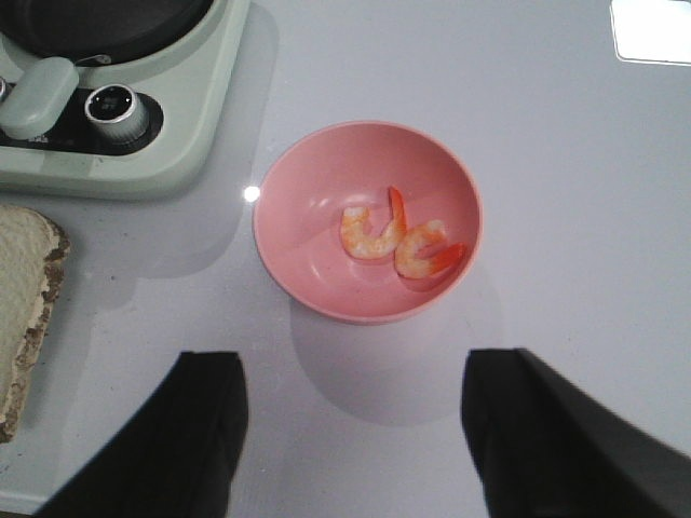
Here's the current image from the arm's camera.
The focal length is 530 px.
Can you tell me whether the point at (157, 136) or the point at (515, 43) is closer to the camera?
A) the point at (515, 43)
B) the point at (157, 136)
B
Can you tell how far the point at (546, 39) is from the camera?
A) 44.6 centimeters
B) 68.3 centimeters
C) 29.2 centimeters
D) 19.0 centimeters
A
Between the point at (123, 134) and the point at (385, 55), which is nearer the lens?
A) the point at (385, 55)
B) the point at (123, 134)
B
Which has the larger depth value, the point at (70, 494) or the point at (32, 158)?
A) the point at (70, 494)
B) the point at (32, 158)
B
